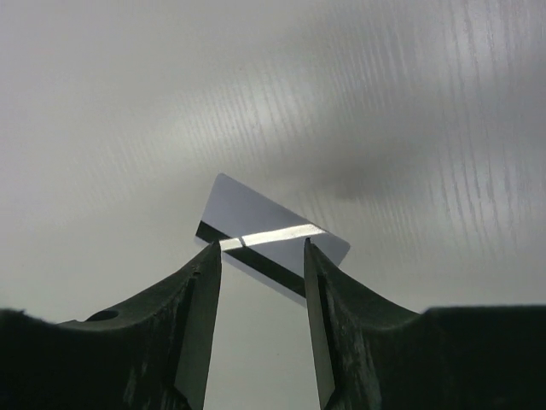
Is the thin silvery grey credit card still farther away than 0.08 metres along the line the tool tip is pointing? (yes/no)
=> no
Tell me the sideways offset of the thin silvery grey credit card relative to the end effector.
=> left by 0.005 metres
